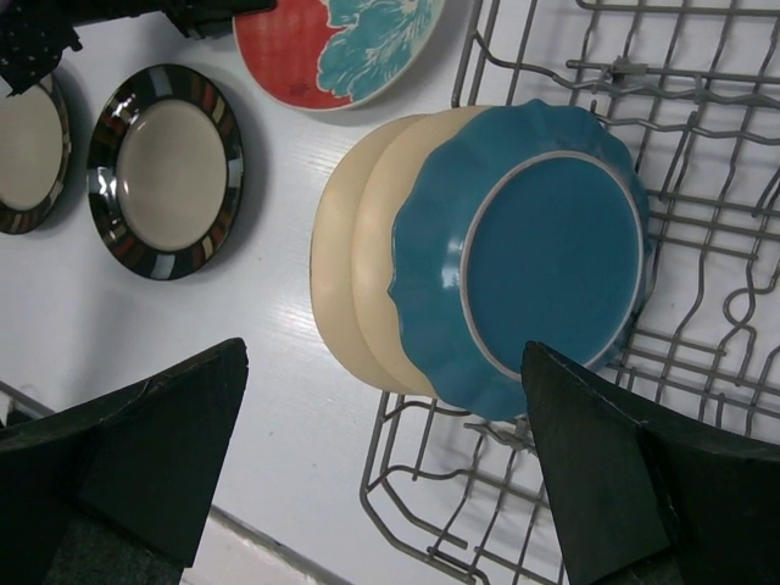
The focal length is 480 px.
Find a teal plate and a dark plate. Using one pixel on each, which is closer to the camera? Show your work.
Teal plate: pixel (521, 244), depth ~ 27.5 cm
Dark plate: pixel (159, 84), depth ~ 49.5 cm
Depths: 27.5 < 49.5
Closer: teal plate
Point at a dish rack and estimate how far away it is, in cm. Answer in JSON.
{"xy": [453, 482], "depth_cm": 41.9}
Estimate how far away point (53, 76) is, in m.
0.562
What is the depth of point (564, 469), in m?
0.109
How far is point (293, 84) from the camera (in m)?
0.435
